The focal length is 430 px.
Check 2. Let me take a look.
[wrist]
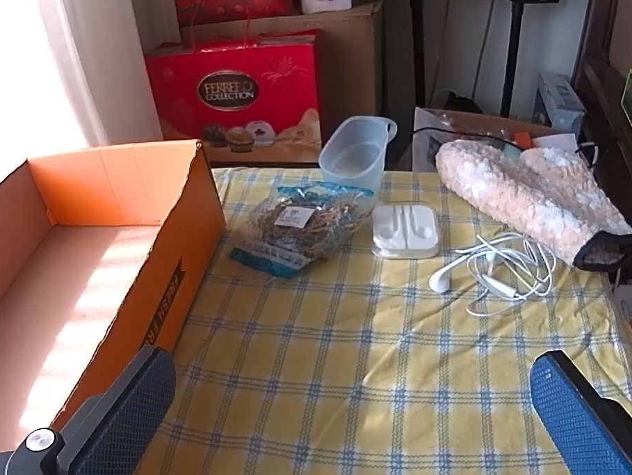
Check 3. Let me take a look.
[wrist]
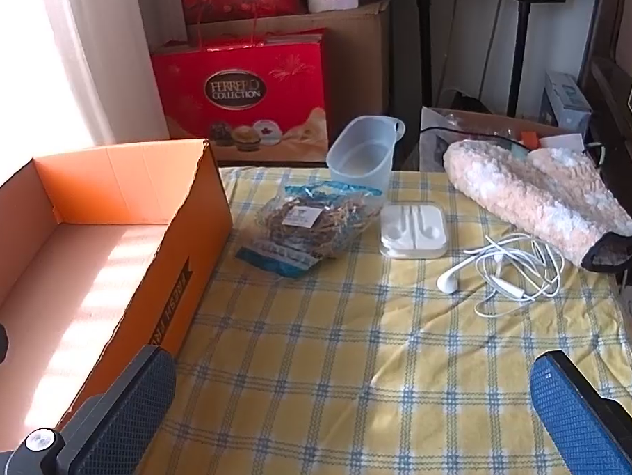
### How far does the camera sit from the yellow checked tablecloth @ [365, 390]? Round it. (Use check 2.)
about 0.27 metres

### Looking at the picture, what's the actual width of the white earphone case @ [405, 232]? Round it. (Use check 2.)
about 0.06 metres

